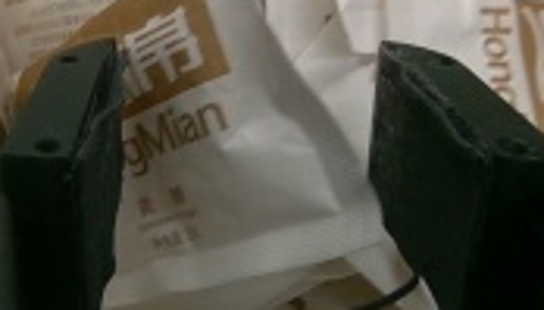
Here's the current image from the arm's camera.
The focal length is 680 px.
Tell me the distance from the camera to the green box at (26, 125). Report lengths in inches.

I can't answer that: there isn't a green box in the photo.

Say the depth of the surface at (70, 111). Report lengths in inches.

2.9 in, roughly.

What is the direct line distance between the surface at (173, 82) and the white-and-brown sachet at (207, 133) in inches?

About 0.4 in apart.

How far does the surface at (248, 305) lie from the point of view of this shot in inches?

I'd estimate 4.3 in.

